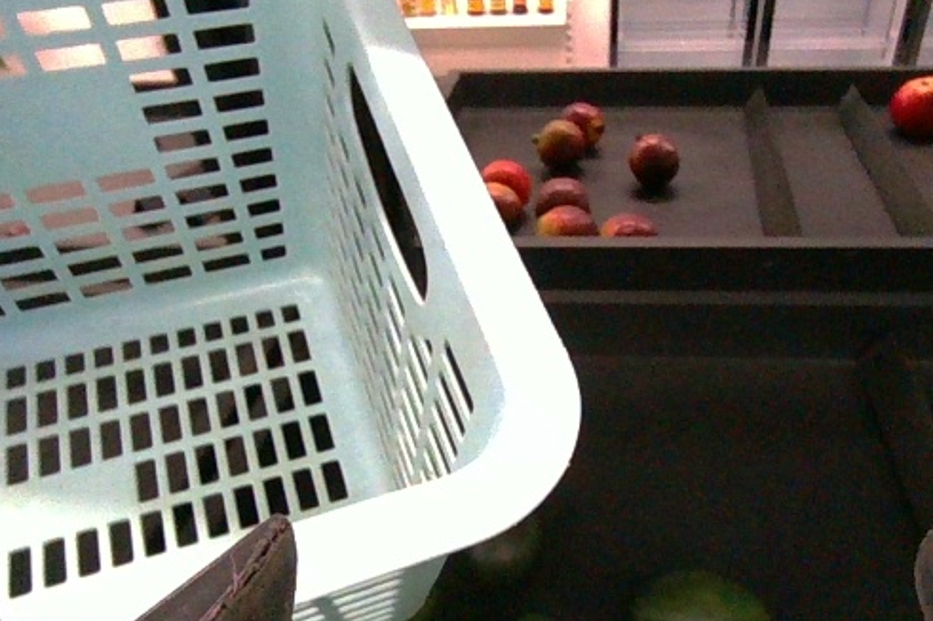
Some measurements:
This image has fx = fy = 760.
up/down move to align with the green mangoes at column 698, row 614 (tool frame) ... down by 31.1 centimeters
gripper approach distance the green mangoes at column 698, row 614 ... 27.5 centimeters
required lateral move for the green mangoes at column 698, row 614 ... right
